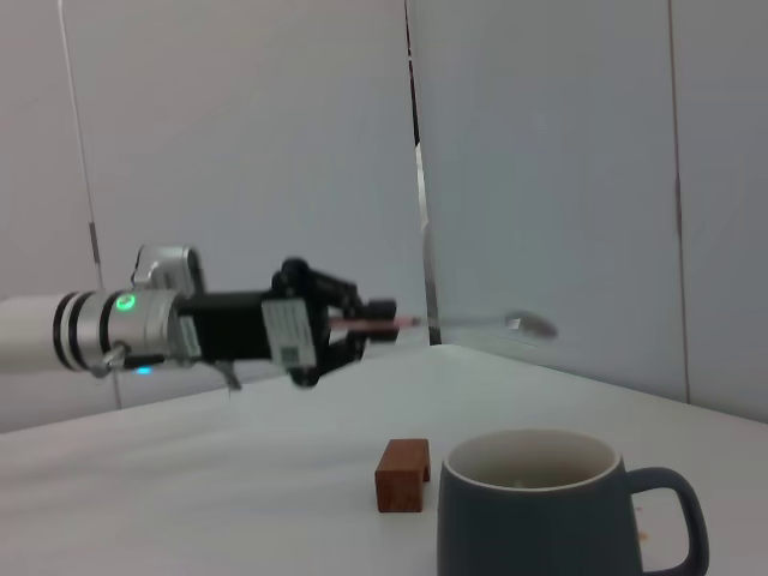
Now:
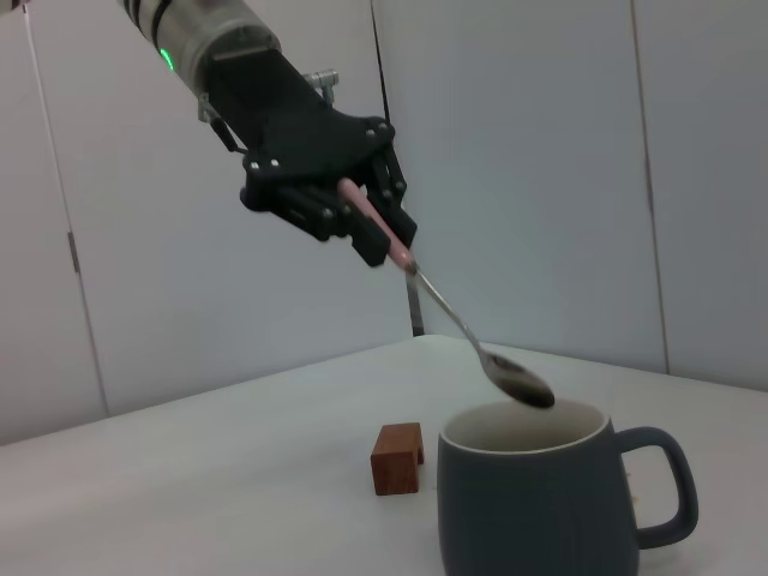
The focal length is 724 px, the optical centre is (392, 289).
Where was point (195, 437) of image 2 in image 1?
[202, 436]
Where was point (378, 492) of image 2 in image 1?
[381, 509]
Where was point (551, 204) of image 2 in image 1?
[577, 221]
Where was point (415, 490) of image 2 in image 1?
[419, 509]
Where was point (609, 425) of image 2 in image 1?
[620, 464]
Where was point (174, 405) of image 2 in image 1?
[185, 401]
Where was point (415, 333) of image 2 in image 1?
[432, 340]
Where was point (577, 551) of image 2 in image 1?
out of view
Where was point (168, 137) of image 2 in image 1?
[195, 133]
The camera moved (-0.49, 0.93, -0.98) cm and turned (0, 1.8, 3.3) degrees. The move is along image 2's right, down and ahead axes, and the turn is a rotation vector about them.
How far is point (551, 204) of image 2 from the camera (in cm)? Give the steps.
Same point in image 1: (577, 221)
Lens distortion: small
Without the rotation = (577, 221) rotated by (0, -1.8, -3.3) degrees = (549, 212)
Shift in y = 212 - 204 = 8 px, too small to triangulate
Depth ≈ 79.3 cm
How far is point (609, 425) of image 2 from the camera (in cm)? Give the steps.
Same point in image 1: (620, 464)
Lens distortion: small
Without the rotation = (620, 464) rotated by (0, -1.8, -3.3) degrees = (605, 450)
Shift in y = 450 - 425 = 25 px
Pixels from centre = 450 - 289 = 161 px
Depth = (focal length × move down - pixels from centre × move ahead) / shift = (724 × 0.93 - 161 × (-0.98)) / 25 = (673.32 - (-157.78)) / 25 = 831.1 / 25 = 33.2 cm
